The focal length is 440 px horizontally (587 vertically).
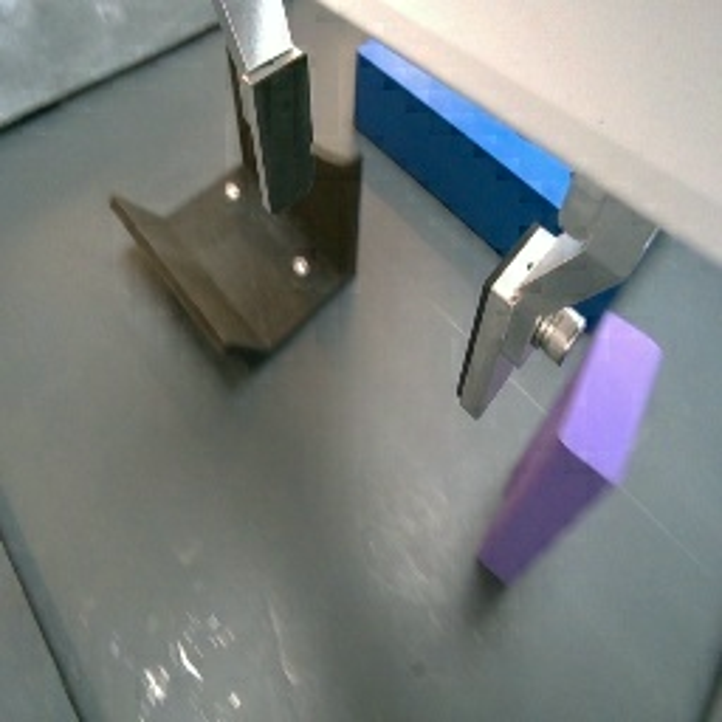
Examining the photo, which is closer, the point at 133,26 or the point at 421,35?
the point at 421,35

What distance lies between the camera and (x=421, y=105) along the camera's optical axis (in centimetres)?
31.2

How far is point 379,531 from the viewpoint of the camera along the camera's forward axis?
0.229 meters

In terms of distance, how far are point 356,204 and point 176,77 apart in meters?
0.244

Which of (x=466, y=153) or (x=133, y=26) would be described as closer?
(x=466, y=153)

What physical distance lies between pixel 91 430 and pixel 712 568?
1.114 feet

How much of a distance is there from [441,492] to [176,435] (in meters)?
0.150

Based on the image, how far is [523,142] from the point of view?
0.295m

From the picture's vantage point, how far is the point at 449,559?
225 millimetres

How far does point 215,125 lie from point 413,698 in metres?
0.346

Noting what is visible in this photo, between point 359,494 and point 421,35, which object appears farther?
point 359,494

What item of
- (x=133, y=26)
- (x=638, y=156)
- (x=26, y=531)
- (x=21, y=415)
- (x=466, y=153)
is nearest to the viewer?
(x=638, y=156)

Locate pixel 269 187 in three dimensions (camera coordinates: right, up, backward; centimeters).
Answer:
(-3.0, 4.8, -16.0)

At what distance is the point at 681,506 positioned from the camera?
0.242 metres

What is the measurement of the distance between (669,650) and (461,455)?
119mm

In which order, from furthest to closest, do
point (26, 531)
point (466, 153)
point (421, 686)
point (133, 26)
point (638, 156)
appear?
point (133, 26)
point (466, 153)
point (26, 531)
point (421, 686)
point (638, 156)

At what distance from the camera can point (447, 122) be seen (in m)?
0.303

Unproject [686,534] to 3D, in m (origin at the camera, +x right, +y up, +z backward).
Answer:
(0.180, -0.070, -0.235)

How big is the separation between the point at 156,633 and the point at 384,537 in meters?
0.114

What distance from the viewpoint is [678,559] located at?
22.9 cm

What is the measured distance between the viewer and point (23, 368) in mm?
262

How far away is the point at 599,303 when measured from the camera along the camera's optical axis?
27.5 cm

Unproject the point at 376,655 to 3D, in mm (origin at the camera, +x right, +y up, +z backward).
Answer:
(11, -103, -204)
